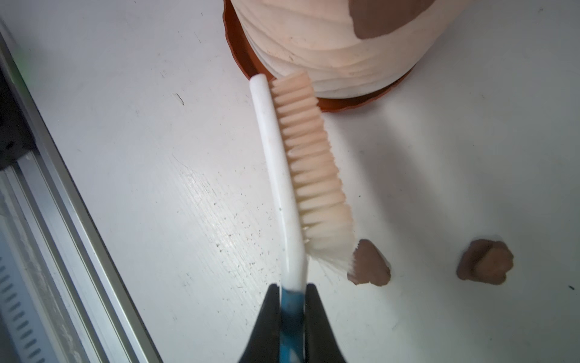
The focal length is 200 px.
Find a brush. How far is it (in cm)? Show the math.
Location: (315, 216)
Edges: (277, 218), (350, 210)
Apparent span = √((350 - 277)² + (218 - 210)²) = 73 px
Physical span ≈ 3.1 cm
Depth = focal length · physical span / apparent span = 200 · 3.1 / 73 = 8.5 cm
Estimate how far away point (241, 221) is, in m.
0.224
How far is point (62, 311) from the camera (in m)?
0.230
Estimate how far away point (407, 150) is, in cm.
21.6
